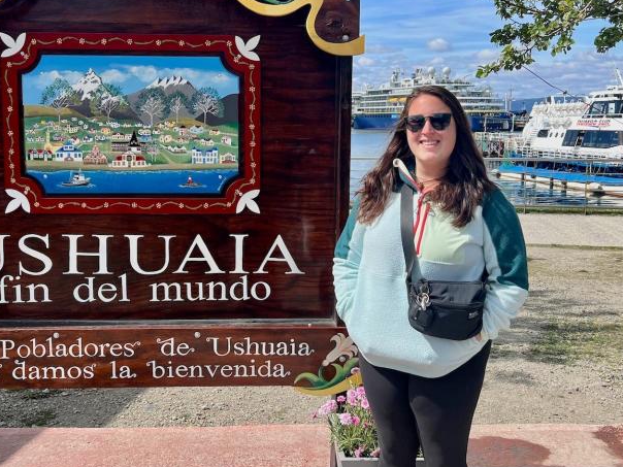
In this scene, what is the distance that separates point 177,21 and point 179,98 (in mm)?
347

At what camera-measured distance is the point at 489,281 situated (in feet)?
8.19

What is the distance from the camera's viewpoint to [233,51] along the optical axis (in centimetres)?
321

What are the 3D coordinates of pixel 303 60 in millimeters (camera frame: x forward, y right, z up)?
(3264, -37, 800)

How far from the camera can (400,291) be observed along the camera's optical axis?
8.28 ft

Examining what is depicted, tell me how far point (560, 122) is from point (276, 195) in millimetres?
44578

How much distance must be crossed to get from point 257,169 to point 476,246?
121 cm

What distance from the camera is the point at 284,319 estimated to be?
134 inches

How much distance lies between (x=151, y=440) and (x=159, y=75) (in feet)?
6.98

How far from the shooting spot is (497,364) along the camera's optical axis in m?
6.03

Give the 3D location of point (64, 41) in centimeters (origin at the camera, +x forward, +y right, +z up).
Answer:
(311, -111, 86)

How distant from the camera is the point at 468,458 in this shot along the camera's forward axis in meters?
3.98

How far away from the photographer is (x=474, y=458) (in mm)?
4047

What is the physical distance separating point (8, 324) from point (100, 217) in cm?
67

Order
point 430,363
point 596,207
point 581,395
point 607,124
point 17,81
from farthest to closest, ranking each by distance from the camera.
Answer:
point 607,124
point 596,207
point 581,395
point 17,81
point 430,363

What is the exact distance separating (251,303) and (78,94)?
1.26 m

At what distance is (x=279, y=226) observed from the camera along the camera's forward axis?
336 centimetres

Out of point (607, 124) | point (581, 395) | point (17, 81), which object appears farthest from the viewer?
point (607, 124)

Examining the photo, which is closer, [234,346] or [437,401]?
[437,401]

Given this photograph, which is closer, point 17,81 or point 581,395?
point 17,81

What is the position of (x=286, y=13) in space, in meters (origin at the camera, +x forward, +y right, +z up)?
(3.16, -0.11, 0.98)

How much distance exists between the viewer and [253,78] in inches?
127
